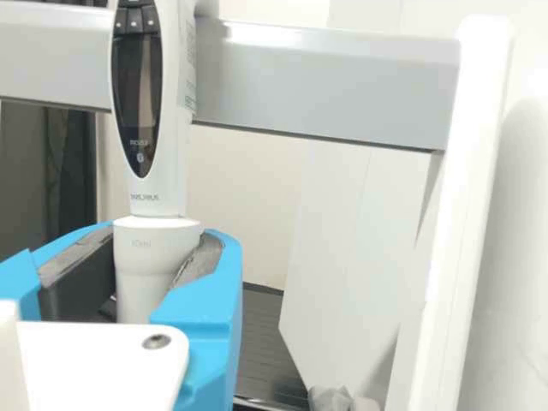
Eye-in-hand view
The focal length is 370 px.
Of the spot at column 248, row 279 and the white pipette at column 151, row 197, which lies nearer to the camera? the white pipette at column 151, row 197
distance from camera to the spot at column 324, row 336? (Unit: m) around 0.384 metres
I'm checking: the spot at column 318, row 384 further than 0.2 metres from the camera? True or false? true
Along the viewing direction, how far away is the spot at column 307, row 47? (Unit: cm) around 17.5 centimetres
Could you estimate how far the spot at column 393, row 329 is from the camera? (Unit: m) around 0.273 metres
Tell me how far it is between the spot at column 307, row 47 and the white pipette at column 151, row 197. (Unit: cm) around 10.8 centimetres
